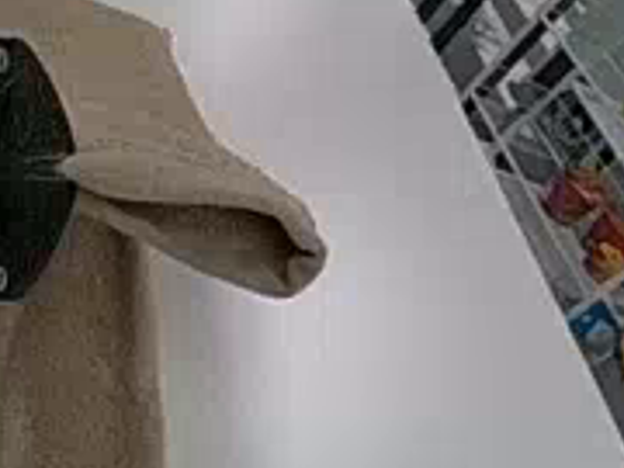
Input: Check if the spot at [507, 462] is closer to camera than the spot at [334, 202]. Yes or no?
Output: yes
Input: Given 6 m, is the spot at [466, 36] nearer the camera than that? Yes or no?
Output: yes
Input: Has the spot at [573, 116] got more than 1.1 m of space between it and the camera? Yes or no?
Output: yes
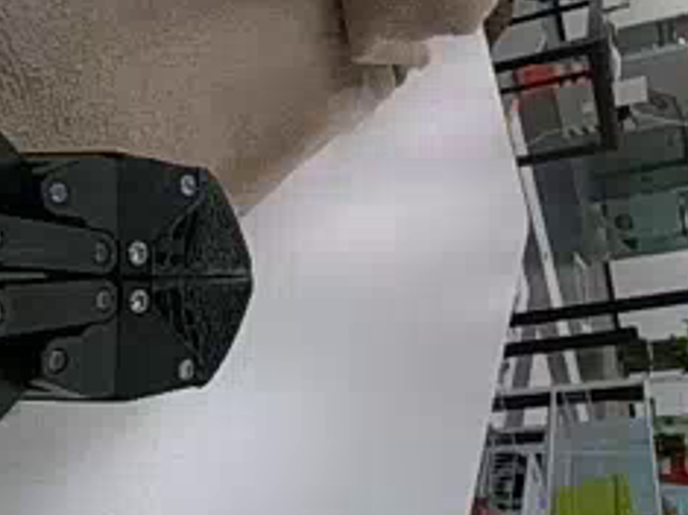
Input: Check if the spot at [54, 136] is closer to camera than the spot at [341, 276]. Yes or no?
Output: yes
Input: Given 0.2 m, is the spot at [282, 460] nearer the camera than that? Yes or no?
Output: no
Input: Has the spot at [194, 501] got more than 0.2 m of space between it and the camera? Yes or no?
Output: yes
